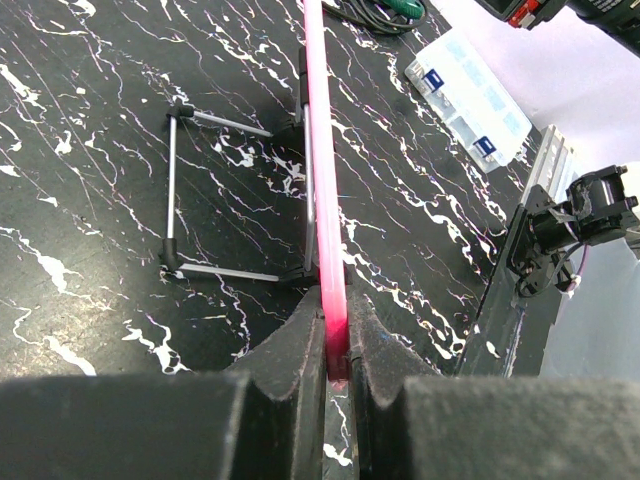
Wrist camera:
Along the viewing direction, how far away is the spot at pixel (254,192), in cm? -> 42cm
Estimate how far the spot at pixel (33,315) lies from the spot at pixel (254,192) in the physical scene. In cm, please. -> 20cm
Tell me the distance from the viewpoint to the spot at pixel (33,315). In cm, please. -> 29cm
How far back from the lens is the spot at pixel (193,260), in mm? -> 361mm
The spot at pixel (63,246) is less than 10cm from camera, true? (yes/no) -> no
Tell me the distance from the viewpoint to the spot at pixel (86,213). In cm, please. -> 33cm
